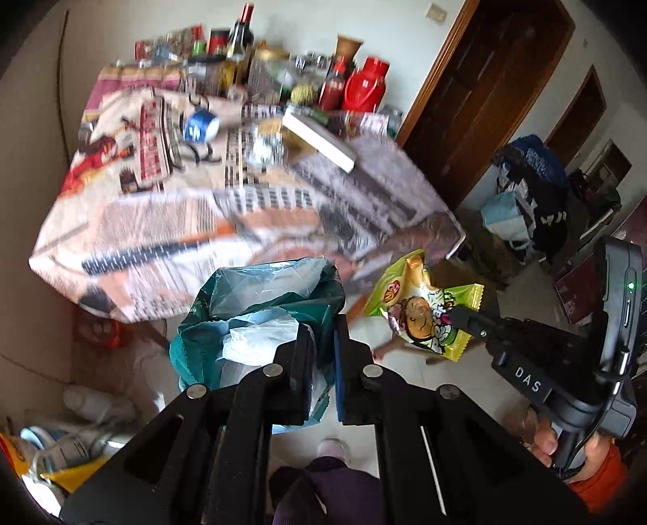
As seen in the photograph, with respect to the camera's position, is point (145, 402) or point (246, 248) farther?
point (145, 402)

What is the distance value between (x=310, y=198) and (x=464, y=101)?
5.802 feet

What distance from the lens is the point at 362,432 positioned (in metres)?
0.816

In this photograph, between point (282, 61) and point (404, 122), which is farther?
point (404, 122)

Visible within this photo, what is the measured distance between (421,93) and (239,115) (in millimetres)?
862

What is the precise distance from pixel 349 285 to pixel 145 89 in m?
0.629

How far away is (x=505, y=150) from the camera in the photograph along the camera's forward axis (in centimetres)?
119.9

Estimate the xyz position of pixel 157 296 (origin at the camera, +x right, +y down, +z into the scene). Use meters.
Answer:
(-0.271, 0.059, 0.335)

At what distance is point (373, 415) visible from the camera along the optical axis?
63mm

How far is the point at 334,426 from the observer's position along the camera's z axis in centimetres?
80.7

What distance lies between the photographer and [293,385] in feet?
0.243

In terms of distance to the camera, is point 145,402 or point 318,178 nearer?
point 318,178

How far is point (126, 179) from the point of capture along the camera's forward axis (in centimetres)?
29.8

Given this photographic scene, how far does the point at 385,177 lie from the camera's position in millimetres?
475

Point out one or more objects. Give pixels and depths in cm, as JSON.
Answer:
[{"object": "table", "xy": [162, 226], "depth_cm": 27.5}, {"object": "red thermos", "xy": [364, 87], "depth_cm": 53.4}, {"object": "white box", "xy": [320, 139], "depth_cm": 41.0}, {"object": "blue-and-white mug", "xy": [200, 125], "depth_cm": 35.0}]

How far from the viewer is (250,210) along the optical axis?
330mm

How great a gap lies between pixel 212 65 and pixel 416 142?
1874 mm

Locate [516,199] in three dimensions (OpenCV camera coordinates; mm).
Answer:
(1140, -361, 1110)
